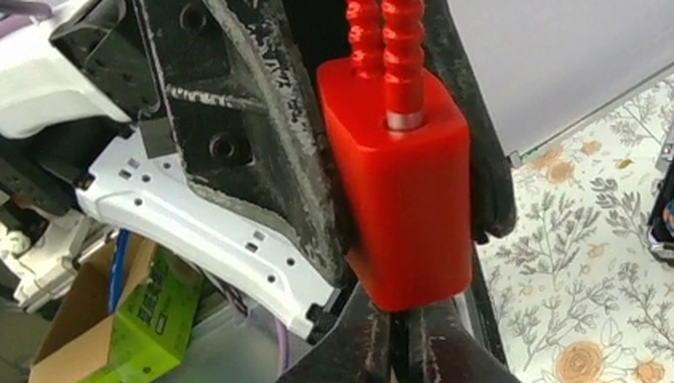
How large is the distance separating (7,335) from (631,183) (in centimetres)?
241.3

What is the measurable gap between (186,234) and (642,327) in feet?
1.107

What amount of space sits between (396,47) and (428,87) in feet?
0.048

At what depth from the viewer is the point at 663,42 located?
73.2 centimetres

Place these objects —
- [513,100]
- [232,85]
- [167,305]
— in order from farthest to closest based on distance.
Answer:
[167,305] > [513,100] > [232,85]

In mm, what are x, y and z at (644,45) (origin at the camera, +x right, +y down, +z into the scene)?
(339, -161, 734)

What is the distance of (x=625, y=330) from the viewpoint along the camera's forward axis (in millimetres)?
497

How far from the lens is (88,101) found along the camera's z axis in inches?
15.26

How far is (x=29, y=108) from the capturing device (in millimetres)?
438

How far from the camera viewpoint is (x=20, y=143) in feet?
1.595

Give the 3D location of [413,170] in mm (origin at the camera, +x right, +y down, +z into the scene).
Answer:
(11, -3, 97)

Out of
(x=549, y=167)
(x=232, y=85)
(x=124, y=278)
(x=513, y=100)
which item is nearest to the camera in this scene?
(x=232, y=85)

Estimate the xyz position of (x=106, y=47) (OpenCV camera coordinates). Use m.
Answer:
(-0.095, -0.060, 0.298)

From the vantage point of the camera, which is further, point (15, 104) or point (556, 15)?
point (556, 15)

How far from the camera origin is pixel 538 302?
573mm

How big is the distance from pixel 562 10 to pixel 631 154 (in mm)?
188

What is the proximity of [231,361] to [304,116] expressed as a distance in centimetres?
75.6

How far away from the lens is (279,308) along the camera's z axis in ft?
1.634

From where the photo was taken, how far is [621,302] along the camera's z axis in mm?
517

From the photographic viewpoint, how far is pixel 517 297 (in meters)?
0.592

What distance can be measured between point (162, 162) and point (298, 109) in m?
0.415

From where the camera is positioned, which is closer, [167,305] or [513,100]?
[513,100]
